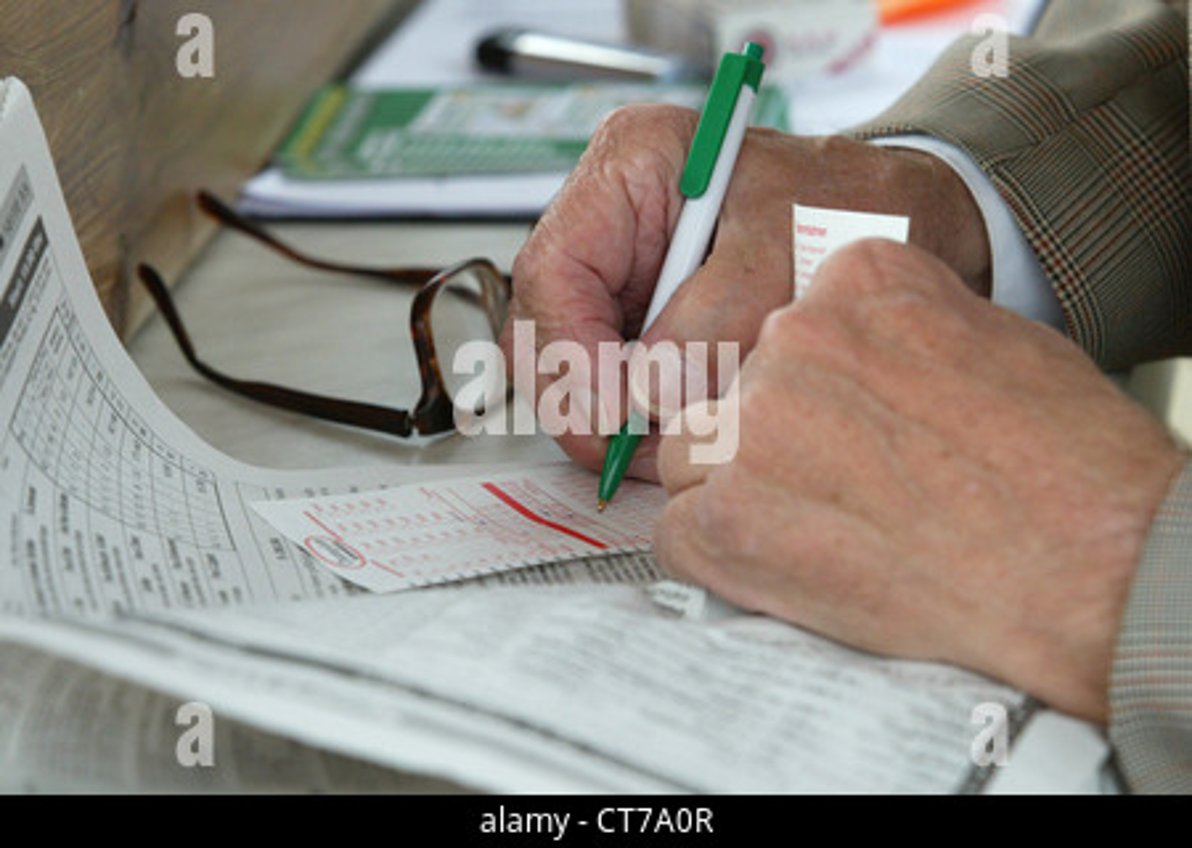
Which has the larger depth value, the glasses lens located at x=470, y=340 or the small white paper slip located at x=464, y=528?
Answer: the glasses lens
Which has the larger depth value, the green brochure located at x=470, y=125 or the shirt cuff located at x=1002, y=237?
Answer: the green brochure
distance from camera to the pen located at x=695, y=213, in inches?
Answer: 22 inches
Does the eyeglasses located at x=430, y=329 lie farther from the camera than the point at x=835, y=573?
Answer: yes
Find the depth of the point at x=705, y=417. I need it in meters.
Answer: 0.49 meters
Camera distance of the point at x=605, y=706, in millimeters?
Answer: 429 millimeters
